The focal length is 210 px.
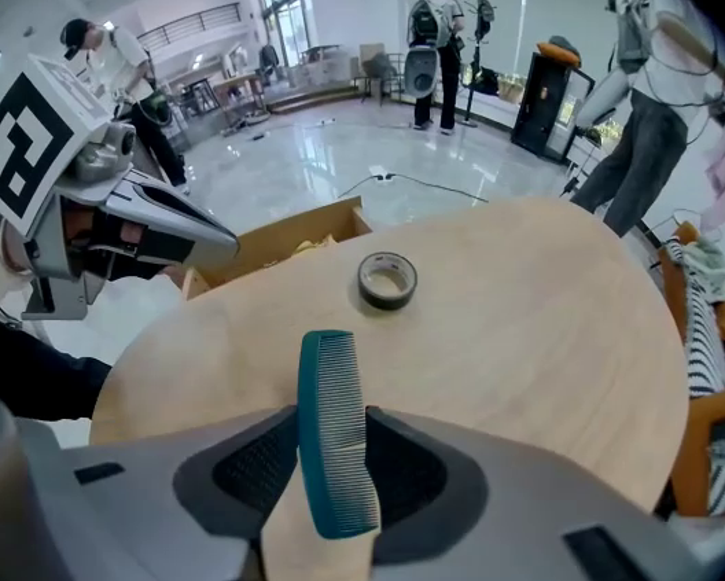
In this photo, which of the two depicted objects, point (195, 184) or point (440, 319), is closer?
point (440, 319)

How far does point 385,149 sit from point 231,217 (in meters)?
1.22

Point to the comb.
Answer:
(332, 392)

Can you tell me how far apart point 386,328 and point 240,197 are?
4.600ft

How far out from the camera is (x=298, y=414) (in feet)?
0.30

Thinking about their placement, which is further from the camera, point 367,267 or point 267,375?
point 367,267

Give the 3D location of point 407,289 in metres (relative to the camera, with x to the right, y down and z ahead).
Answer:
(0.039, -0.001, 0.183)

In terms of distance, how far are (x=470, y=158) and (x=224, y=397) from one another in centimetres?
195.4

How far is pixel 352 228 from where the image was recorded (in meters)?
0.41

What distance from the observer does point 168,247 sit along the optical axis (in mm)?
99

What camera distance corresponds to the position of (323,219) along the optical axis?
37.4 cm

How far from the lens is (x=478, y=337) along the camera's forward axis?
17.6 cm

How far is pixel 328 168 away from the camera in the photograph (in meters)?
1.28

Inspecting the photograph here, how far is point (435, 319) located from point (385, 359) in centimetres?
6.1

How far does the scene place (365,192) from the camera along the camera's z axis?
1.09m

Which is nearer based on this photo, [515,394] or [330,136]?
[515,394]

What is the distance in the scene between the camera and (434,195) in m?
1.08

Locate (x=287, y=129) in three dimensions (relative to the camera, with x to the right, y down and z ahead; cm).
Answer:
(-77.5, -182.1, 193.0)
